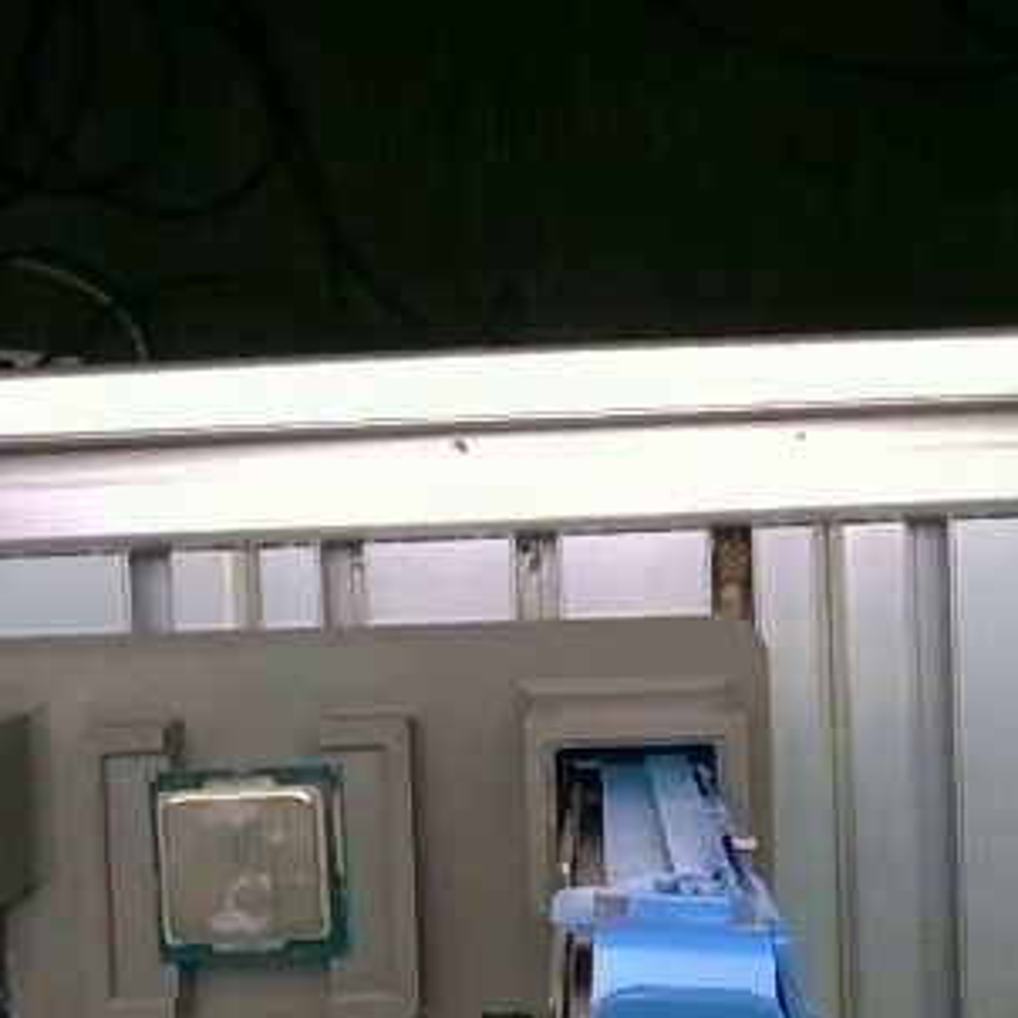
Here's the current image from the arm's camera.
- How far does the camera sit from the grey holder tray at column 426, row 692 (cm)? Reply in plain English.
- In camera coordinates, the grey holder tray at column 426, row 692 has a depth of 26.9 centimetres.
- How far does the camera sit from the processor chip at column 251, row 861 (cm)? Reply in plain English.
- In camera coordinates, the processor chip at column 251, row 861 has a depth of 25.7 centimetres.
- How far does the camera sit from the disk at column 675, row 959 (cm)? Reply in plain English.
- In camera coordinates, the disk at column 675, row 959 has a depth of 13.0 centimetres.
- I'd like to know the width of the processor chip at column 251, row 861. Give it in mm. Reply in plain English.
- From the image, the width of the processor chip at column 251, row 861 is estimated at 37 millimetres.
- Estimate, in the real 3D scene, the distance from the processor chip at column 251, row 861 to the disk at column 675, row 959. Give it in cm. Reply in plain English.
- Measured point to point, the processor chip at column 251, row 861 and the disk at column 675, row 959 are 14.9 centimetres apart.
